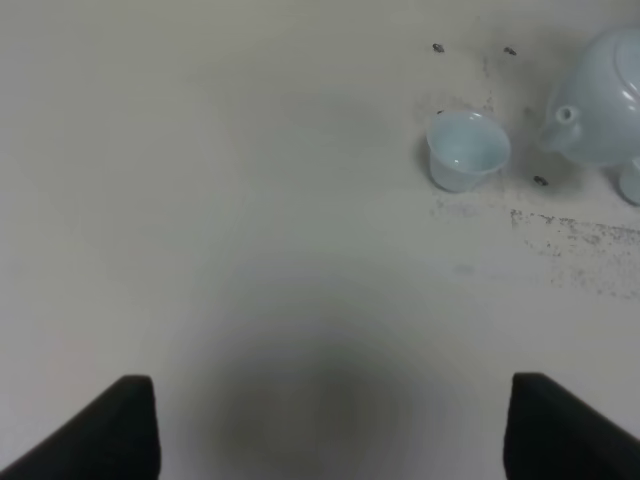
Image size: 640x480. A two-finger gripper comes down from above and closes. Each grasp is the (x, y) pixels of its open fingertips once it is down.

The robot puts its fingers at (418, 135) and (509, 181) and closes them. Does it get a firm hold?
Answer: Yes

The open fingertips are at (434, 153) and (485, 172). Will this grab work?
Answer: No

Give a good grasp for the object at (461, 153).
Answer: [[408, 143], [512, 183]]

